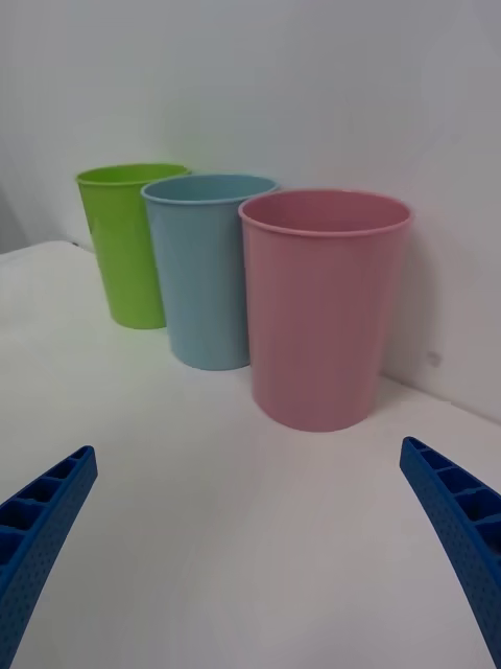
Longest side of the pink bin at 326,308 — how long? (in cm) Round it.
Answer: roughly 26 centimeters
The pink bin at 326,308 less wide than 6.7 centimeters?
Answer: no
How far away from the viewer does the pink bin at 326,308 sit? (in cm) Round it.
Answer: roughly 37 centimeters
